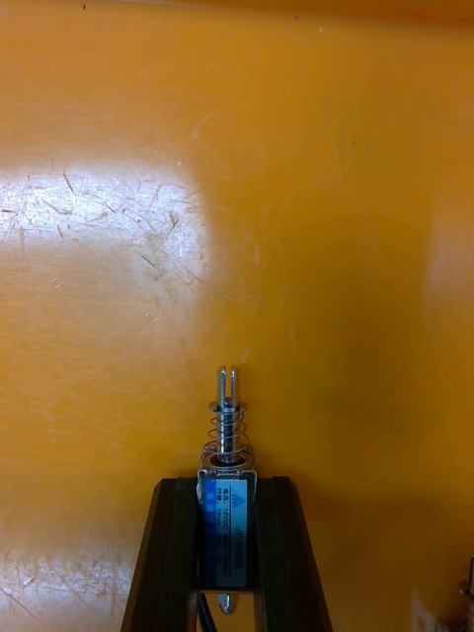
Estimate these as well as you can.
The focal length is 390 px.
**Question:** What's the distance from my viewpoint to the yellow bin near (335, 198)?
A) 0.06 metres B) 0.03 metres C) 0.10 metres
**Answer:** C)

**Question:** How far from the camera would you say point (350, 383) is?
A) 0.05 metres B) 0.10 metres C) 0.03 metres D) 0.01 metres
**Answer:** B)

**Question:** How far would I have to move to get from the yellow bin near (335, 198) to point (88, 270) in a straight line?
A) 0.26 metres B) 0.13 metres C) 0.03 metres D) 0.07 metres
**Answer:** D)

**Question:** Camera-to-point (88, 270) range?
A) 0.18 metres B) 0.10 metres C) 0.33 metres D) 0.61 metres
**Answer:** B)

**Question:** Along the viewing direction, how far away is point (361, 525)?
A) 0.22 metres B) 0.11 metres
**Answer:** B)

**Question:** Range to point (438, 488)?
A) 0.11 metres B) 0.16 metres
**Answer:** A)

**Question:** From the camera, how far is point (276, 44)?
A) 0.10 metres B) 0.06 metres
**Answer:** A)

**Question:** What's the camera depth reading for point (367, 379)?
A) 0.10 metres B) 0.23 metres
**Answer:** A)

